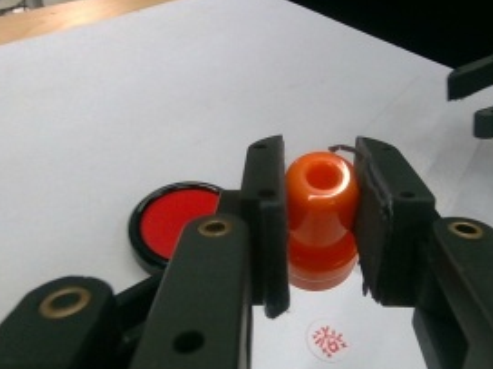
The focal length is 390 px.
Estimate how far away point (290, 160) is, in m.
0.299
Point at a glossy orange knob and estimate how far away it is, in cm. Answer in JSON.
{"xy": [321, 189], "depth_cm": 10.4}
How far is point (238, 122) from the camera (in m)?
0.322
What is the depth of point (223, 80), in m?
0.365
